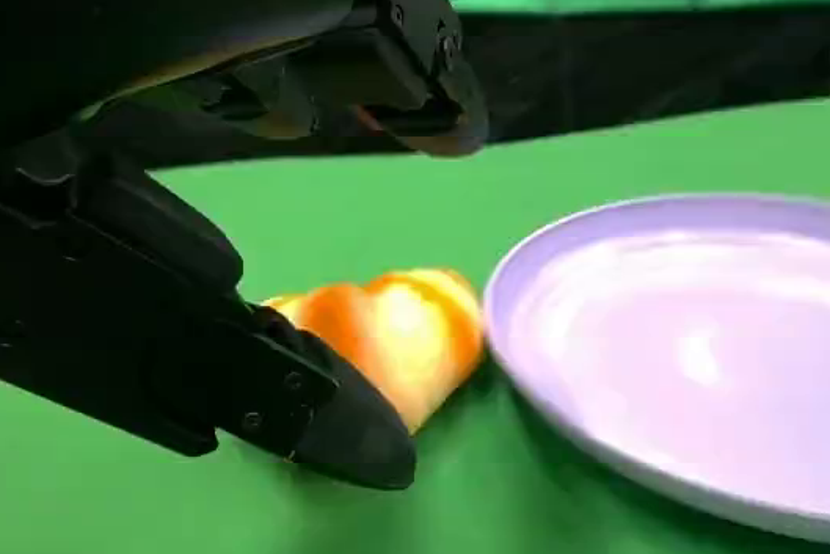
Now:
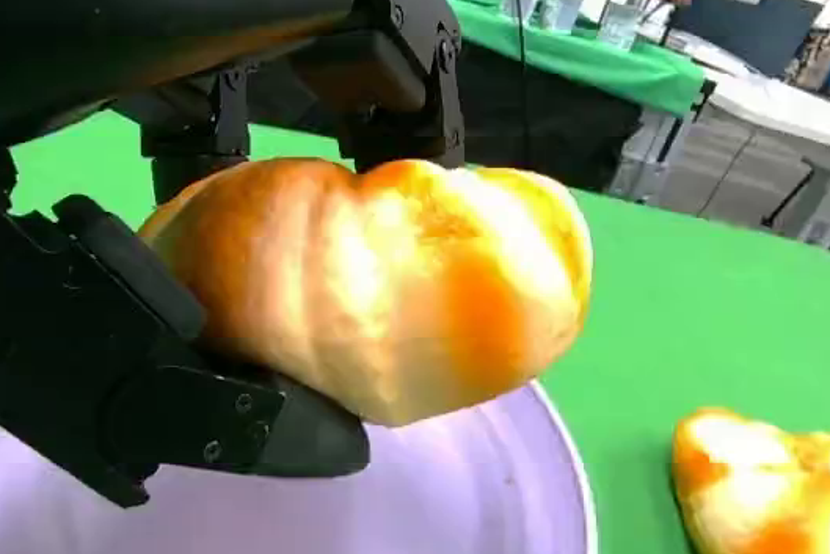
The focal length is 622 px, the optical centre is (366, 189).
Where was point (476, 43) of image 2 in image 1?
[643, 9]
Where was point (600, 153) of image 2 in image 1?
[813, 66]
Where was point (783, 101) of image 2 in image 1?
out of view
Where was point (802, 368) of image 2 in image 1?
out of view
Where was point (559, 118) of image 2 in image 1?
[756, 48]
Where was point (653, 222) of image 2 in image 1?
out of view
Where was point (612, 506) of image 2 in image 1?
out of view
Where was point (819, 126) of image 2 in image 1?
out of view
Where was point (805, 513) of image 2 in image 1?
out of view
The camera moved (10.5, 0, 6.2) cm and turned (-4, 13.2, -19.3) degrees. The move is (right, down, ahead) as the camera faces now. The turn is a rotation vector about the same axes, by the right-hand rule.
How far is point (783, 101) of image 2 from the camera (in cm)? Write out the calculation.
Same point in image 1: out of view, so can't triangulate
Depth by eye ≈ 109.8 cm
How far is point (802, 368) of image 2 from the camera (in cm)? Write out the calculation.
Same point in image 1: out of view, so can't triangulate
Depth by eye ≈ 33.8 cm
